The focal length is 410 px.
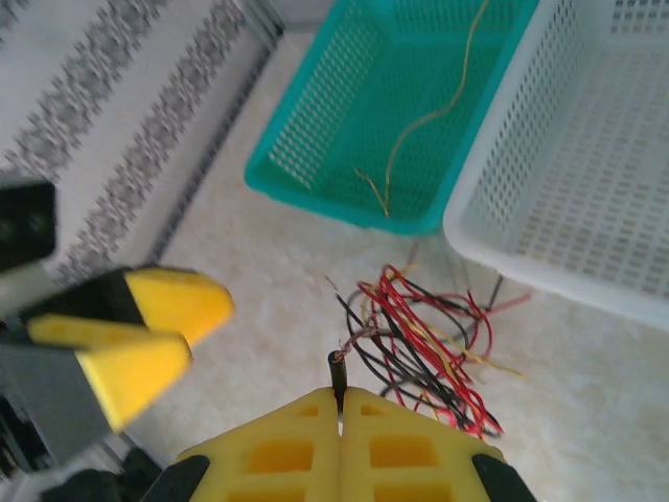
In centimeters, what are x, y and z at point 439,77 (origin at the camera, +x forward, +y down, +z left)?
(54.7, -23.7, -14.0)

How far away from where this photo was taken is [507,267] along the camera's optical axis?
32.3 centimetres

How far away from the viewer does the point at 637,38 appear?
434 millimetres

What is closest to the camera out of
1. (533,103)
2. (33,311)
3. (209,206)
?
(33,311)

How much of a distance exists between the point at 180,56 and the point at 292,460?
0.77 m

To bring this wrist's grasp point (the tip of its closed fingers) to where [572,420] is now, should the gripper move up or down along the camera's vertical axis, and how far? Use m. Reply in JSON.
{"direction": "down", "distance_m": 0.109}

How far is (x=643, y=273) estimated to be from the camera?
0.36 metres

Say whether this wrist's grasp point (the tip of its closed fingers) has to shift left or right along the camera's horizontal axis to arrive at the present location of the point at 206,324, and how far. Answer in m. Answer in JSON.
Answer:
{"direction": "left", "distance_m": 0.073}

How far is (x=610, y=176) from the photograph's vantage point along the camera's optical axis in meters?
0.40

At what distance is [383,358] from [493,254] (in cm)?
17.8

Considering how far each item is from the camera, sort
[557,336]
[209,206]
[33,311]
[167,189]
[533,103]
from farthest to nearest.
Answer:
[167,189] > [209,206] > [533,103] > [557,336] > [33,311]

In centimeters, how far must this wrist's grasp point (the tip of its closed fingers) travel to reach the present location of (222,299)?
14.9

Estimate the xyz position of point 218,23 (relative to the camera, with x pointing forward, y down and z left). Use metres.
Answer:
(0.733, -0.417, 0.208)

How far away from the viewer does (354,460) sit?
0.204 feet

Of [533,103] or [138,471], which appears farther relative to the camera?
[138,471]

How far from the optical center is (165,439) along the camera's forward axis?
0.55 m

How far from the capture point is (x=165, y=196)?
0.75 metres

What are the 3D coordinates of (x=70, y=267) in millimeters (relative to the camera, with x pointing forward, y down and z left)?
(649, 19, 421)

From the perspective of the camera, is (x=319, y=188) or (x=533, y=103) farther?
(x=319, y=188)

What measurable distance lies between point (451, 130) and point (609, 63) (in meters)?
0.18

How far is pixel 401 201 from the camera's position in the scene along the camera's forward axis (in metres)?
0.51

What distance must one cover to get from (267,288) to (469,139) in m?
0.32

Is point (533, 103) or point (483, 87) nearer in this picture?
point (533, 103)

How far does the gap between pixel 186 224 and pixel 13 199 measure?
1.707 ft

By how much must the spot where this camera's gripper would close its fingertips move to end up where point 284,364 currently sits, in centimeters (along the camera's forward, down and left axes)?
(41.5, 9.9, 6.2)

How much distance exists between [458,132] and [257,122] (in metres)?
0.35

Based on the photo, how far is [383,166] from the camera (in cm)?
54.0
